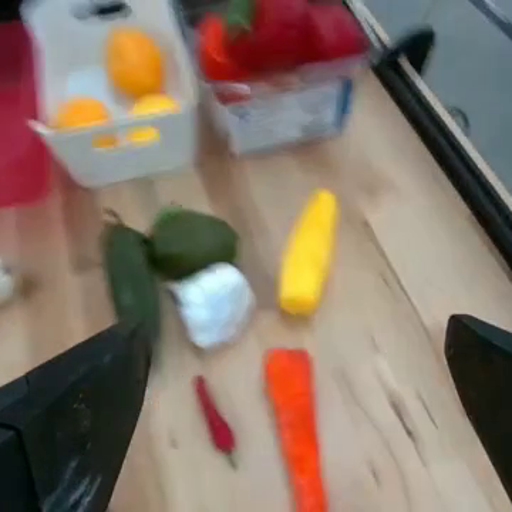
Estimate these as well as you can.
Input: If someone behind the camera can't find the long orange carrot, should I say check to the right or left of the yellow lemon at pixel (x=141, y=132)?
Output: Right
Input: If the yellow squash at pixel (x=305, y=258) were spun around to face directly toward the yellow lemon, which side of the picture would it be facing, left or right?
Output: Left
